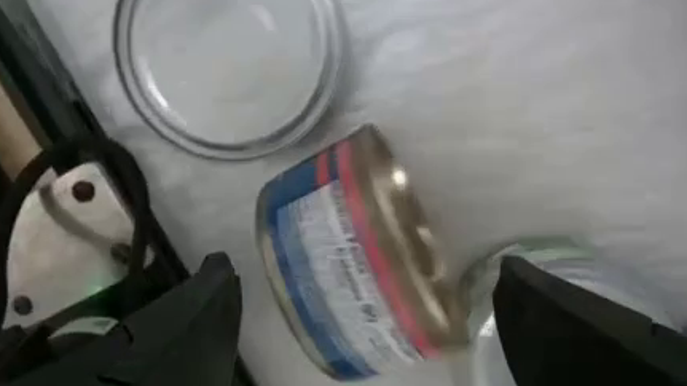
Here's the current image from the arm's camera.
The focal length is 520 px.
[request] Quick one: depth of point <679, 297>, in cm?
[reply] Looks like 22.8 centimeters.
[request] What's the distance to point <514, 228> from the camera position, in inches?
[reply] I'd estimate 8.9 inches.
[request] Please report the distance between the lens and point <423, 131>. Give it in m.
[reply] I'd estimate 0.220 meters.
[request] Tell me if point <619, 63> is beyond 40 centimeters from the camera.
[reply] No.
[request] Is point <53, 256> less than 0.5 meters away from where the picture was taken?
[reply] Yes.
